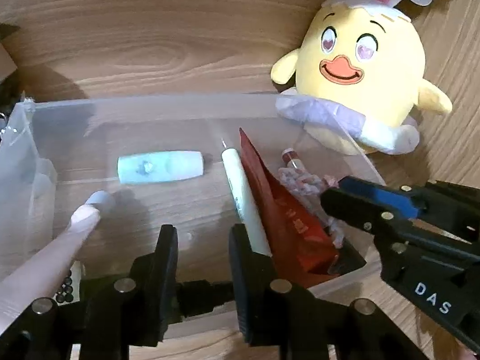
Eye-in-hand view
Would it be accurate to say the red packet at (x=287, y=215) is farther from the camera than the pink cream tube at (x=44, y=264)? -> Yes
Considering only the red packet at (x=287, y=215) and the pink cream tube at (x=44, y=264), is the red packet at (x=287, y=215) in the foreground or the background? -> The background
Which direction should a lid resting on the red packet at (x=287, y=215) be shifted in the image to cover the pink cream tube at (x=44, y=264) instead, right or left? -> Left
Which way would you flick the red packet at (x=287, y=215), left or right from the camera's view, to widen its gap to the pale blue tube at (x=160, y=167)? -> Right
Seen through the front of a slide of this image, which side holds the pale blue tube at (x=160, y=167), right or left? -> Left
